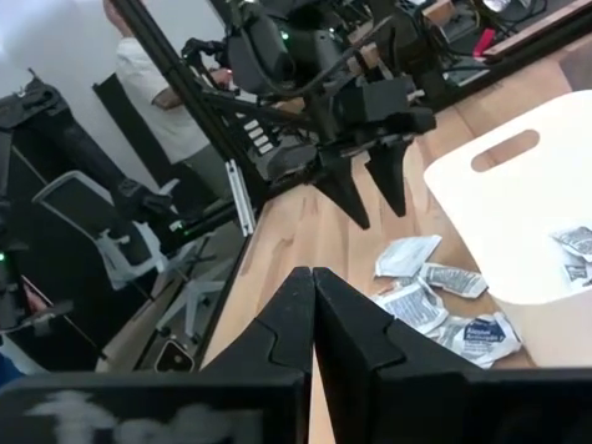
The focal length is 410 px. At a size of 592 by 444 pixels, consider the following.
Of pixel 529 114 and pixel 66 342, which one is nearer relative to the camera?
pixel 529 114

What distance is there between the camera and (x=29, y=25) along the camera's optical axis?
10.782 ft

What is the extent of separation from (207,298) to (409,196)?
7.484 ft

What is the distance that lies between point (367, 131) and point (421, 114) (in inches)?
2.52

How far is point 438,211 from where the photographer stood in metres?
0.450

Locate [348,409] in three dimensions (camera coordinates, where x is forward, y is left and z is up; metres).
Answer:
(0.076, -0.010, -0.035)

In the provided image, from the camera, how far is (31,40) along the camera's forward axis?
3.330 m

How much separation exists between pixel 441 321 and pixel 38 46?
13.575 ft

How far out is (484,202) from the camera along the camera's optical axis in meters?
0.368

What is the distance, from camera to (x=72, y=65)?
3391 mm

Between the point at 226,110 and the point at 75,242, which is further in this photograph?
the point at 75,242

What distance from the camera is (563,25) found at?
2.034ft

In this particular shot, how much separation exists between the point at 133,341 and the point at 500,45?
112.06 inches

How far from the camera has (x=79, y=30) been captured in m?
3.282

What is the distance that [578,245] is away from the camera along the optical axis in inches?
11.52

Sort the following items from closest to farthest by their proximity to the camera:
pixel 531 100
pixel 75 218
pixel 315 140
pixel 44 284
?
pixel 315 140, pixel 531 100, pixel 75 218, pixel 44 284

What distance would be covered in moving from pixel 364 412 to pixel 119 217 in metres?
2.295

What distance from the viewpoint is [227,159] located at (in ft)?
2.520

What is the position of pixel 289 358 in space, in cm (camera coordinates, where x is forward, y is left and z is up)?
(6.2, 0.1, -2.1)

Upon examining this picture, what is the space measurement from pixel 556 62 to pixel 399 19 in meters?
0.229

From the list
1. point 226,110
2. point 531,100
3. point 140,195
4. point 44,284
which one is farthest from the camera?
point 44,284

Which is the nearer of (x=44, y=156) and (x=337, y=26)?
(x=337, y=26)

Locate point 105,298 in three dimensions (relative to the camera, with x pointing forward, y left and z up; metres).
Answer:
(2.922, 1.407, -0.565)
